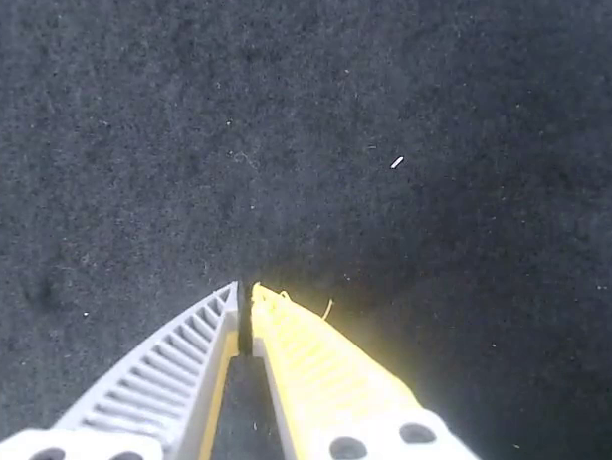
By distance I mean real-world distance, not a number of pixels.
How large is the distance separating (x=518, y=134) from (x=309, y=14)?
0.07 metres

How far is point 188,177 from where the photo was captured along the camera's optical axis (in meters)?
0.14

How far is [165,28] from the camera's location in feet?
0.47

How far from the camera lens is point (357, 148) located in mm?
137

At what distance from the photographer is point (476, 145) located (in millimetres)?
135

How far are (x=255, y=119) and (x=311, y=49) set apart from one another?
0.091 ft

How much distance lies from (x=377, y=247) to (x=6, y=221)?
0.12m

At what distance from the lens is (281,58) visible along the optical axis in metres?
0.14

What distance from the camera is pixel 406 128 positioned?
0.14 m

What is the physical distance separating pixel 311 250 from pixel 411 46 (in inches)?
2.69

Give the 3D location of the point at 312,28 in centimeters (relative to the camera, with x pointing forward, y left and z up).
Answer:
(13.9, -0.2, 6.2)

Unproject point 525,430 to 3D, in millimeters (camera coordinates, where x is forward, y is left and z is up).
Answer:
(130, -62, -56)

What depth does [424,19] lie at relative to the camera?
13.7 centimetres

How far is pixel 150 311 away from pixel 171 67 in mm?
76

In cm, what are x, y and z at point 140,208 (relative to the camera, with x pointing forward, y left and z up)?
(14.0, 5.1, 0.7)

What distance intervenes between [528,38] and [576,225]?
57 millimetres

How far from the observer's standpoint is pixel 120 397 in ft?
0.28

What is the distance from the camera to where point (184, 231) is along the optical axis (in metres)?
0.14
